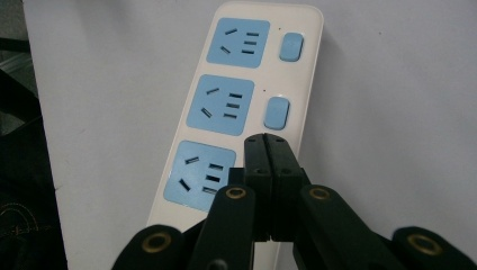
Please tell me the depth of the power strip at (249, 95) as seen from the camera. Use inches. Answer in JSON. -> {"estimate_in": 5.5}
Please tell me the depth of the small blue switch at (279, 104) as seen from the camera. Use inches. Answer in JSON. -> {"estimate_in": 5.3}
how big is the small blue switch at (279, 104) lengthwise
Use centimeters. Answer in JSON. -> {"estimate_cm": 1.8}
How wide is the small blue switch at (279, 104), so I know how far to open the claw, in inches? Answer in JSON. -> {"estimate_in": 0.4}
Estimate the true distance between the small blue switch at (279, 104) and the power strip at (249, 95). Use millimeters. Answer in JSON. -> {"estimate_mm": 18}
